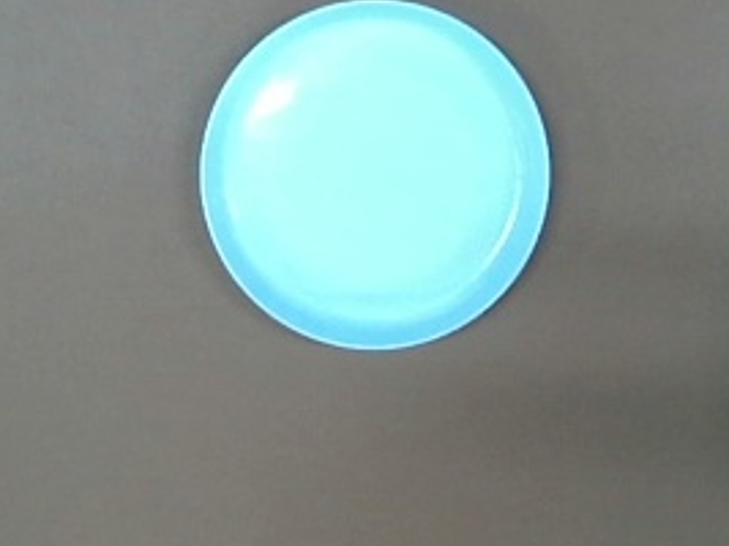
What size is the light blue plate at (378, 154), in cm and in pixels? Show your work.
Real size ≈ 18.6 cm
Edges: (374, 1), (374, 348)
Size in pixels = 348 − 1 = 347 px
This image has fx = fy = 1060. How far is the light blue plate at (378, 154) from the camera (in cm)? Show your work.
Depth = focal length × real size ÷ size in pixels = 1060 × 18.6 ÷ 347 = 56.8 cm
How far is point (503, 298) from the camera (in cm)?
59.4
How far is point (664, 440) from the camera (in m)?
0.605
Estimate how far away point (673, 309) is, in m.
0.595
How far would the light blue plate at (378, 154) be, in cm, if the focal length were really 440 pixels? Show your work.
Depth = focal length × real size ÷ size in pixels = 440 × 18.6 ÷ 347 = 23.6 cm
